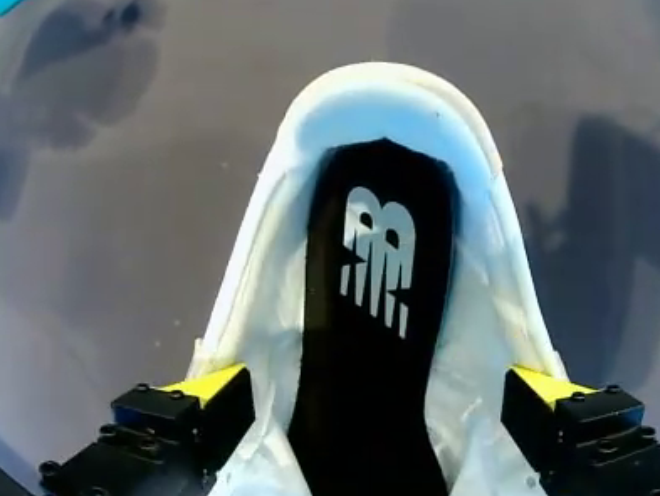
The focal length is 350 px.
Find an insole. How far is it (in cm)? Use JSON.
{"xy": [383, 369], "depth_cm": 14.1}
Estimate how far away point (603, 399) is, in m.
0.07
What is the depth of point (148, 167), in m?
0.18
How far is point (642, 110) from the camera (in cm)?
19.0
